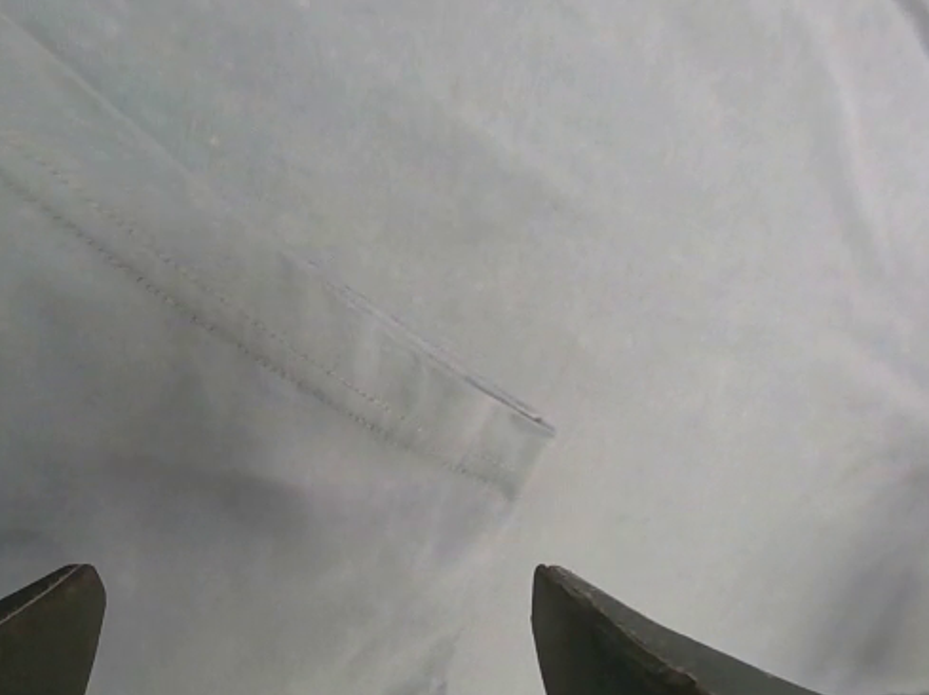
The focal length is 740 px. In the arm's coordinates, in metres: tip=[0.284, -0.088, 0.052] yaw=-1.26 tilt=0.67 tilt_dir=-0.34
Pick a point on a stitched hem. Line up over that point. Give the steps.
Stitched hem: at (306, 319)
Where the gripper would land: (242, 504)
Offset right in the image: about 0.018 m
Offset up in the image: about 0.044 m
Image right, in the arm's axes = (cos(yaw), sin(yaw)) = (cos(-1.26), sin(-1.26)) = (0.306, -0.952)
Image up, in the arm's axes = (-sin(yaw), cos(yaw)) = (0.952, 0.306)
Move = offset right * image right + offset up * image up = 0.018 * (0.306, -0.952) + 0.044 * (0.952, 0.306) = (0.047, -0.004) m
New position = tip + move = (0.284, -0.088) + (0.047, -0.004) = (0.331, -0.092) m
Distance to move = sqrt(0.047^2 + (-0.004)^2) = 0.047 m
Lined up to begin with (within 0.02 m)? 0.047 >= 0.02, so no
